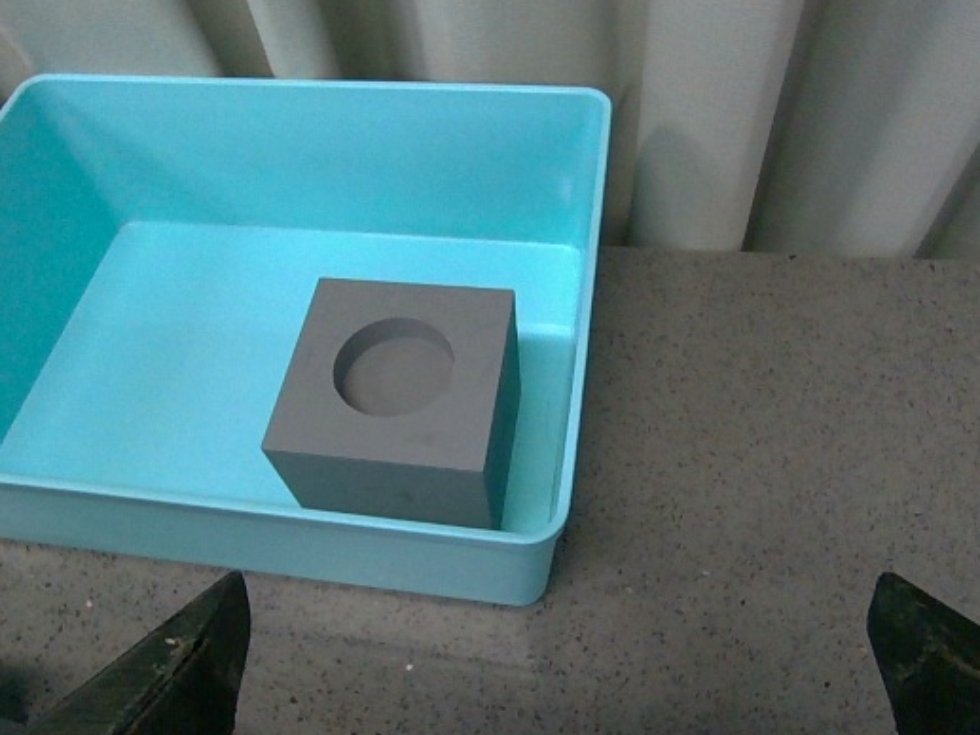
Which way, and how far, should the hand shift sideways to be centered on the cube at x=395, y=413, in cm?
Looks like 4.4 cm left.

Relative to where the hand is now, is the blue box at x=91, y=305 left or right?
That's left.

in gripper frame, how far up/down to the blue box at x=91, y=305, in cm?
Move 9.4 cm down.

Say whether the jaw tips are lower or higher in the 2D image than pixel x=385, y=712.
In the 2D image, the jaw tips appear higher than pixel x=385, y=712.

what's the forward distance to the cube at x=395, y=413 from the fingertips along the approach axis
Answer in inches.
Something like 7.6 in.

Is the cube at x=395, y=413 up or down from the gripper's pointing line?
You'd move down.

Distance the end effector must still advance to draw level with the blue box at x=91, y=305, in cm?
34.8 cm along the approach axis.

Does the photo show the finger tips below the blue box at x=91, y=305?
Yes.

